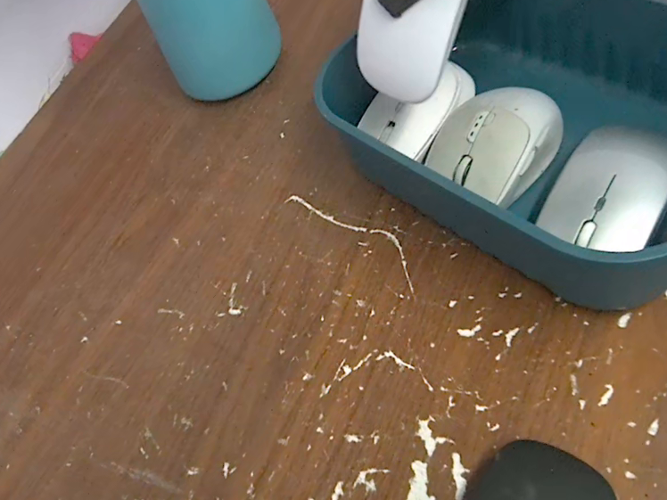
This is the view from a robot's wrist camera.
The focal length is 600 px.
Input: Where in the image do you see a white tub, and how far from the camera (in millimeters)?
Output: Can't see any white tub.
Input: How far away from the viewer does the boxed mice at pixel [494, 141] sit? I need it in millimeters.
Output: 349
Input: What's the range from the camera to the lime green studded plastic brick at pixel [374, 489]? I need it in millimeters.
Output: No lime green studded plastic brick in this image.
